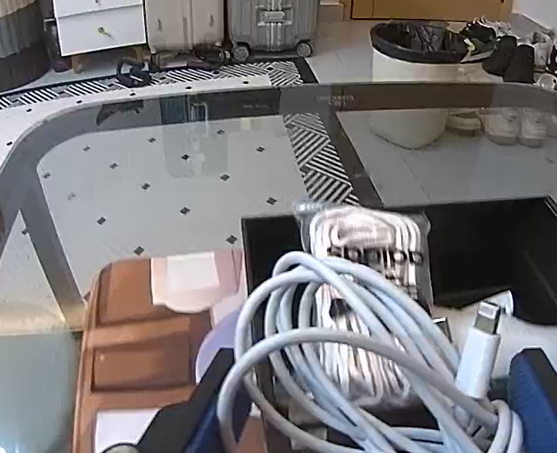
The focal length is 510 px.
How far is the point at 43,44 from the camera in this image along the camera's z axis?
1.80m

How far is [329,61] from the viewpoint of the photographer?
72.54 inches

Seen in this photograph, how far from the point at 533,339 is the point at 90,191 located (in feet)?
1.19

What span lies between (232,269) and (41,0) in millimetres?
1972

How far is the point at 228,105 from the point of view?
0.55 meters

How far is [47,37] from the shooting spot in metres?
1.81

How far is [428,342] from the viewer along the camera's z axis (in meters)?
0.11

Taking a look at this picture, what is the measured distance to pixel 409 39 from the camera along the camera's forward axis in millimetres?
1302

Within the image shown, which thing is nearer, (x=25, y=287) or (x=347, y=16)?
(x=25, y=287)

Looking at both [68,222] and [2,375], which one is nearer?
[2,375]

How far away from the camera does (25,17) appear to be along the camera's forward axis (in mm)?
1665

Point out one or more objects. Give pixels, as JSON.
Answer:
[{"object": "glass table", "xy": [123, 173]}, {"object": "coiled cable", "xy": [378, 395]}]

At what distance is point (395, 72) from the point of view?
46.27 inches

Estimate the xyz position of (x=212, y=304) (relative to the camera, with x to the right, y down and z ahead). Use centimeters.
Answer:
(-4.1, 4.7, 30.6)

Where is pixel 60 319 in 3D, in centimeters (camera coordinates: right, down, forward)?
(-14.3, 5.8, 30.2)

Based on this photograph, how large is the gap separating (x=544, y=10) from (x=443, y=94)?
80.31 inches

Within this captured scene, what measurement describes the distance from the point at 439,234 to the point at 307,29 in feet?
5.66

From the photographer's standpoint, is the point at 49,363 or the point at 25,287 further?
the point at 25,287
